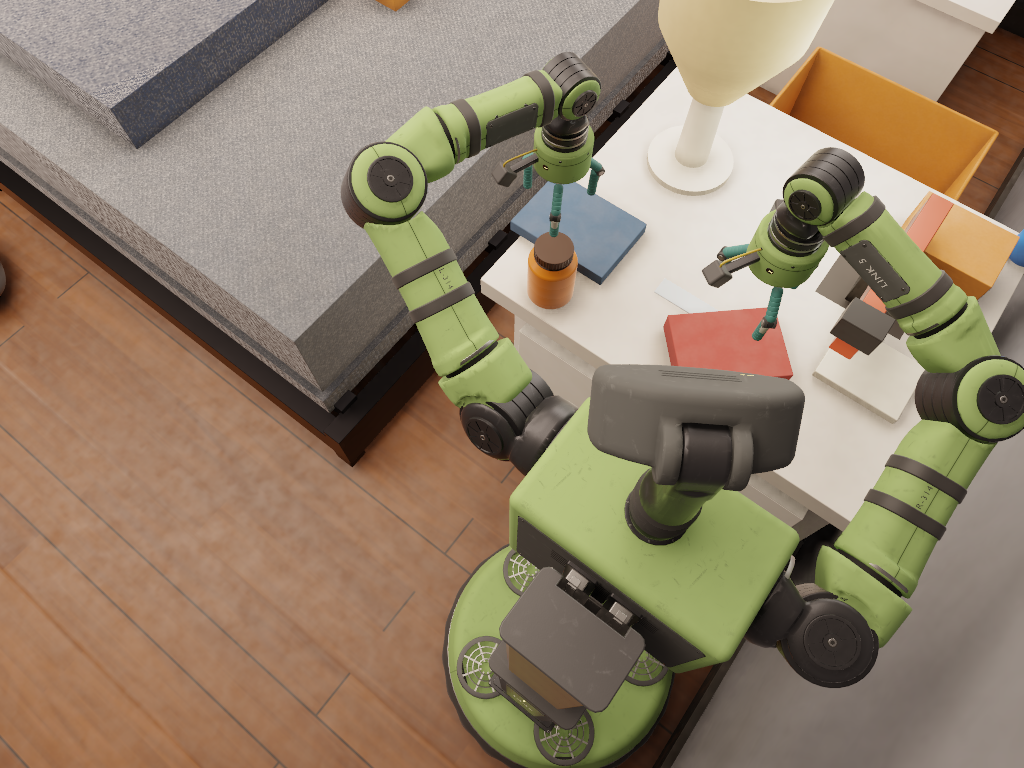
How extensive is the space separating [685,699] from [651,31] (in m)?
2.03

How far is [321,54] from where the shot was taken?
2027 mm

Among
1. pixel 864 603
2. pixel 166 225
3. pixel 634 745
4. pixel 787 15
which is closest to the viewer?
pixel 864 603

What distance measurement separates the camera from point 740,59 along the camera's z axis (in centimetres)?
112.4

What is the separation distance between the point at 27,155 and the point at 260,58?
720mm

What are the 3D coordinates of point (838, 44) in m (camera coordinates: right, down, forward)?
(1.122, -1.167, 2.458)

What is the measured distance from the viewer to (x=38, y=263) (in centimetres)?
241.7

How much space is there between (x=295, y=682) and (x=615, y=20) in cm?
205.0

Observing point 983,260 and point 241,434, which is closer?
point 983,260

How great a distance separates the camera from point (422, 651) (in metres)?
1.90

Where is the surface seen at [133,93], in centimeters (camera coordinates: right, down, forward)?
(-94.0, -72.2, 177.7)

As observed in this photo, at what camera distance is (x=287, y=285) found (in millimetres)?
1703

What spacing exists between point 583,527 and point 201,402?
178.7 cm

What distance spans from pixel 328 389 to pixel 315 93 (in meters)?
0.82

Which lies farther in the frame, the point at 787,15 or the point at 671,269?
the point at 671,269

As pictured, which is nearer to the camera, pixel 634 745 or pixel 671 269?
pixel 671 269

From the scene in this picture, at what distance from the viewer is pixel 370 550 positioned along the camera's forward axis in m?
2.02

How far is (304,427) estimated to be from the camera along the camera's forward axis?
217.2cm

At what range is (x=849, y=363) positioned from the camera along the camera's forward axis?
1299 millimetres

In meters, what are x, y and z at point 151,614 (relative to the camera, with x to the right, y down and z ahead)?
(-0.978, 0.625, 1.941)

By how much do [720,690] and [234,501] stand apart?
1414mm

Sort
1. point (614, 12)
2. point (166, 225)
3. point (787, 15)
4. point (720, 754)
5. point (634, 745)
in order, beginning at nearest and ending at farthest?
point (787, 15) → point (720, 754) → point (634, 745) → point (166, 225) → point (614, 12)

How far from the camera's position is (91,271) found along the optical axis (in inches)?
94.68
